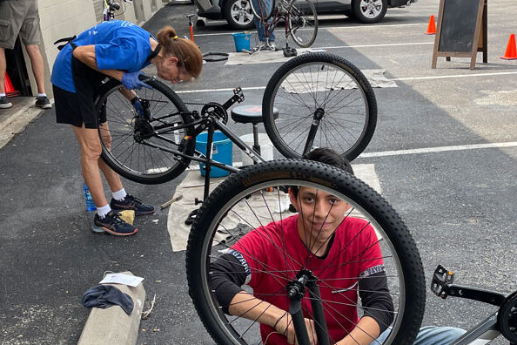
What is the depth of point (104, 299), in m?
3.225
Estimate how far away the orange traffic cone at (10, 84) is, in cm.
799.2
